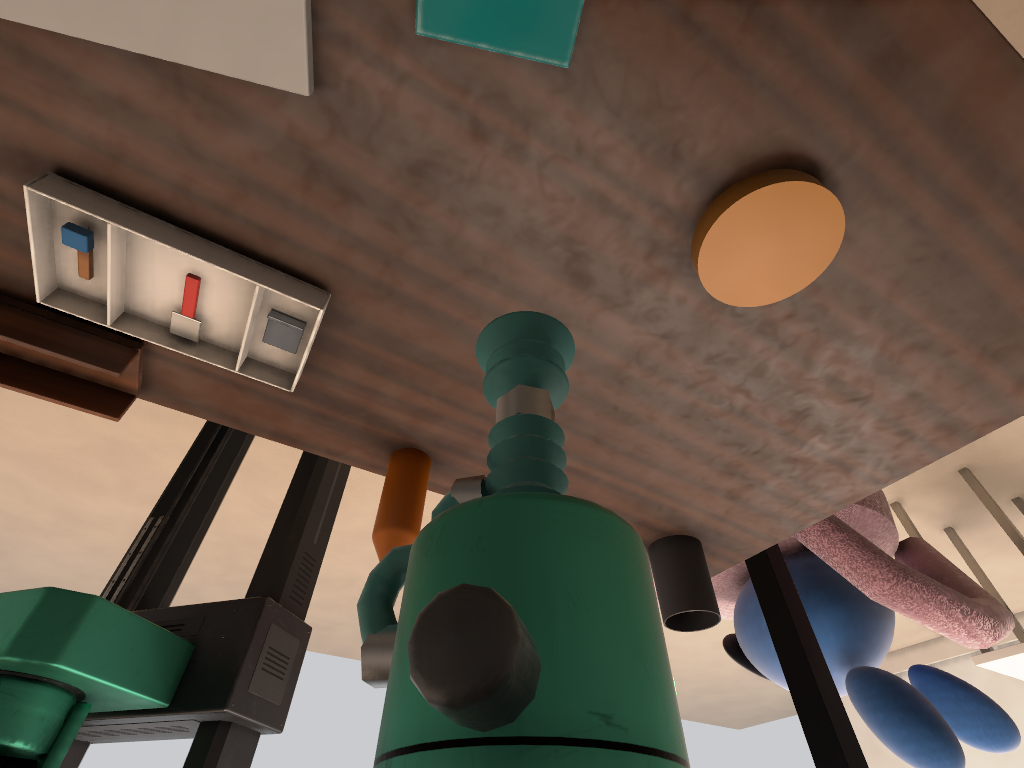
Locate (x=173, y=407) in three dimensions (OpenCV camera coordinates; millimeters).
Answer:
(-422, 29, 617)

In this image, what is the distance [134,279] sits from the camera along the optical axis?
0.482 meters

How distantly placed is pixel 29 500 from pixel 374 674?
3022 millimetres

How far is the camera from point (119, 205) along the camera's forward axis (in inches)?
16.87

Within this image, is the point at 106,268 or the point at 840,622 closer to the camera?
the point at 106,268

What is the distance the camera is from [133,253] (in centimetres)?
46.3

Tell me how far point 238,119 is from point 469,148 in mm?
181

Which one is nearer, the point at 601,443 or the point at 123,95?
the point at 123,95

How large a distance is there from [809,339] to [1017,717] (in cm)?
387.7

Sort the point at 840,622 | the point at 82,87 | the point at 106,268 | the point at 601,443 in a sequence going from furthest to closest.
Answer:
the point at 840,622 > the point at 601,443 > the point at 106,268 > the point at 82,87

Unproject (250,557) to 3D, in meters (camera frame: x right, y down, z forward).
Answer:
(-1.338, 0.887, 2.531)

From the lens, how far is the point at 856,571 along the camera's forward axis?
1.042 meters

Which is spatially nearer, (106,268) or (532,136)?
(532,136)

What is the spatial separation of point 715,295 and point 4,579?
394.9 centimetres

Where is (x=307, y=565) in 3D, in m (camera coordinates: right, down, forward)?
(-0.409, 0.363, 0.989)

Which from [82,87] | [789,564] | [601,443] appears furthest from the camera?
[789,564]

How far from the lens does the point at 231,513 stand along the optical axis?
224.1 cm

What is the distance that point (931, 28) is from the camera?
342 mm

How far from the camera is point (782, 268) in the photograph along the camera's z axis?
0.442 meters

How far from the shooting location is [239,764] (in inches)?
30.09

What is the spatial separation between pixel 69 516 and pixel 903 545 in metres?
3.276

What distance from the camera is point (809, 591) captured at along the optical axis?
1.203 meters

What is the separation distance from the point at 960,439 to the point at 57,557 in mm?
3595
